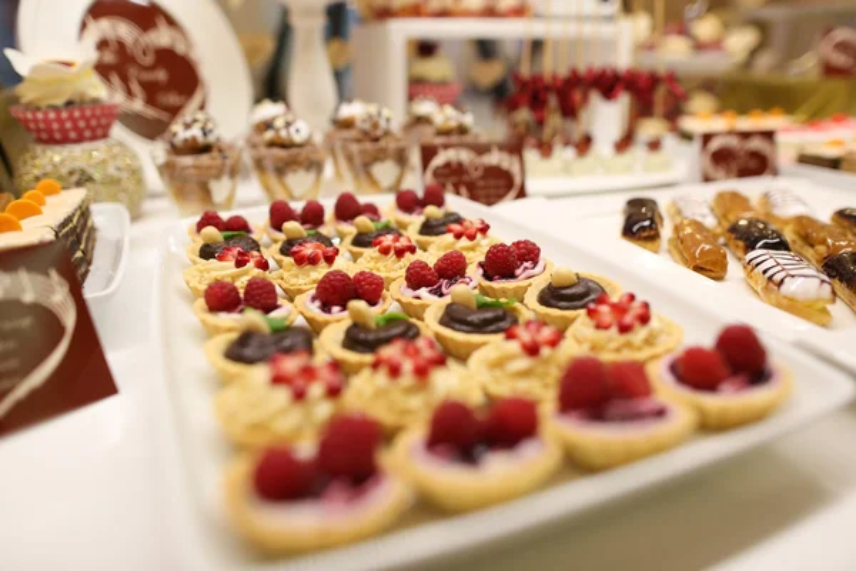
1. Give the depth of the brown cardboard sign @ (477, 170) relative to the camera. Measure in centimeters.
The brown cardboard sign @ (477, 170) sits about 59.5 cm away.
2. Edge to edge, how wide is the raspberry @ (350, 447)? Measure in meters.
Just about 0.017 m.
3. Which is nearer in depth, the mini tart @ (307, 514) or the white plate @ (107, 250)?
Going with the mini tart.
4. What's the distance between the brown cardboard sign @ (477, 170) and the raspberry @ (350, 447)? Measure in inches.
My estimate is 13.5 in.
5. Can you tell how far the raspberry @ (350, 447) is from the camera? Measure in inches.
Estimated at 11.0 in.
